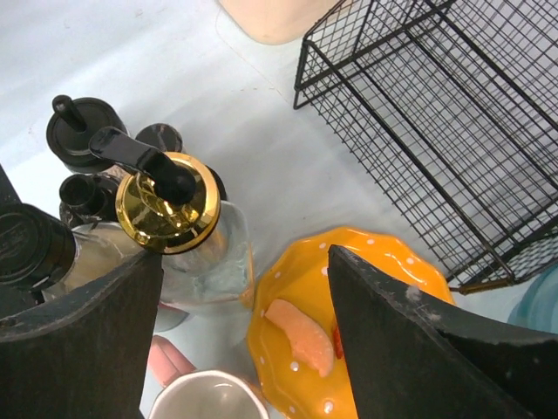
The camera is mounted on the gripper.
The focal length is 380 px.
(1) Of the mug at (x=202, y=394) and the black cap at (x=23, y=242), which one is farther from the gripper's fingertips?
Solution: The mug.
(2) What 3D move in camera directions (left/right, up/down, forward/back) takes the bottle at (x=173, y=216) to the position of the black cap at (x=23, y=242)?
Solution: Left: 2 inches; down: 0 inches; forward: 1 inch.
